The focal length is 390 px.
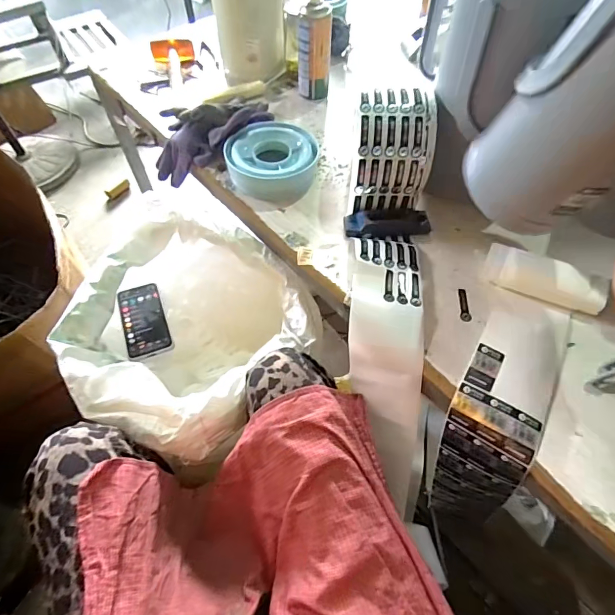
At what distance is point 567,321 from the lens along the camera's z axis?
0.516 meters

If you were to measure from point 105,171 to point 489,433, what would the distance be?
63.84 inches

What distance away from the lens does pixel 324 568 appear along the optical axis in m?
0.428

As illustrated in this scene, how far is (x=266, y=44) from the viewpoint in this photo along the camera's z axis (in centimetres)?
80.8

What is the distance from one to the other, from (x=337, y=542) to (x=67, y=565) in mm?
284

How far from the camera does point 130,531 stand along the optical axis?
43.6 centimetres

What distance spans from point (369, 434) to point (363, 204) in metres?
0.342

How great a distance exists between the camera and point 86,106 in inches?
67.44

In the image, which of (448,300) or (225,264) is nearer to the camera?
(448,300)

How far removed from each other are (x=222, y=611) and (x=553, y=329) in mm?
548

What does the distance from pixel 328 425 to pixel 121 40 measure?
216.5cm

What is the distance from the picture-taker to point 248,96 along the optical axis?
79.8cm

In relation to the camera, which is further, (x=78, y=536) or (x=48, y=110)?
(x=48, y=110)

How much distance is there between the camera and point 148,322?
0.749m

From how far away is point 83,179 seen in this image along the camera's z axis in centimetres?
151.3

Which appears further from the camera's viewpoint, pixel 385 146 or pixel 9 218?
pixel 9 218

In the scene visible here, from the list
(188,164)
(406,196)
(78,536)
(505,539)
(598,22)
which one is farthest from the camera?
(505,539)

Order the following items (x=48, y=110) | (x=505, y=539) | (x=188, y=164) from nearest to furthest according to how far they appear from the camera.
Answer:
1. (x=188, y=164)
2. (x=505, y=539)
3. (x=48, y=110)

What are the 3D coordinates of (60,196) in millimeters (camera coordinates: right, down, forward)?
(-939, -424, 1484)

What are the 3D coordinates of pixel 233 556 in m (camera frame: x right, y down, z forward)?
(-0.101, 0.341, 0.535)

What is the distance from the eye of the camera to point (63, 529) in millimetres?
415

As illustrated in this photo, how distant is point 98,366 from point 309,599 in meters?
0.406

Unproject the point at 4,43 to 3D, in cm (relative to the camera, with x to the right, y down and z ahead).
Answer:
(-149.0, -129.5, 191.7)
